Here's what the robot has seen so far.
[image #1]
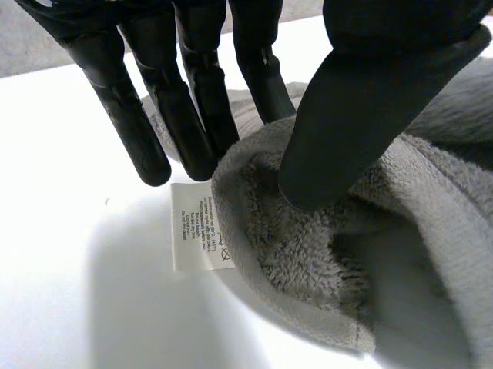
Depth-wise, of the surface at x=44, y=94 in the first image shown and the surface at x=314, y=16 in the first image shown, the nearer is the surface at x=44, y=94 in the first image shown.
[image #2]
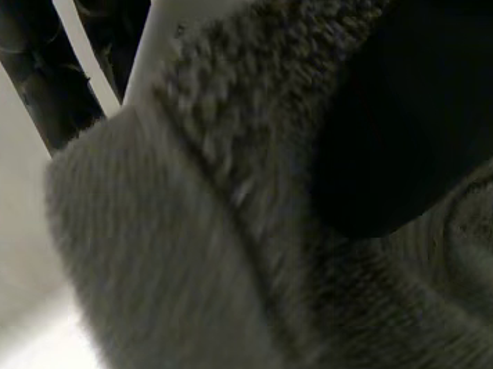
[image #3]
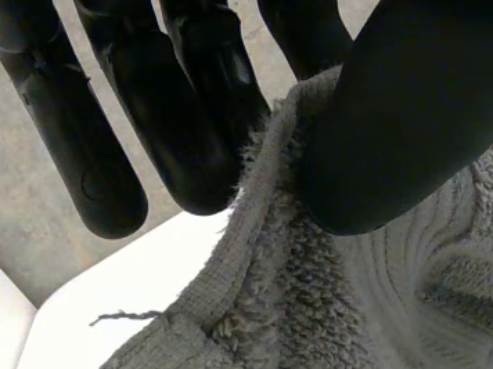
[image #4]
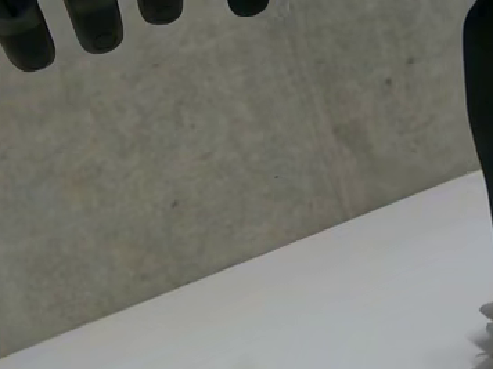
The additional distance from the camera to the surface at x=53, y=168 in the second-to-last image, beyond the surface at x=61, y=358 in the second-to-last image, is 12.0 cm.
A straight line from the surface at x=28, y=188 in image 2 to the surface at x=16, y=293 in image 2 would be 12.3 cm long.
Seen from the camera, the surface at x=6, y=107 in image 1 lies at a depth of 46.0 cm.
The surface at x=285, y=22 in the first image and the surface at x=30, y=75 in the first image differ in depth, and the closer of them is the surface at x=30, y=75 in the first image.
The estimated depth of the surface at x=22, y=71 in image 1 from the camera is 55.5 cm.
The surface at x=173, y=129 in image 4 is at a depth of 70.1 cm.
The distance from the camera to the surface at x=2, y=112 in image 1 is 44.9 cm.
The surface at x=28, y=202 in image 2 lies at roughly 61.6 cm from the camera.
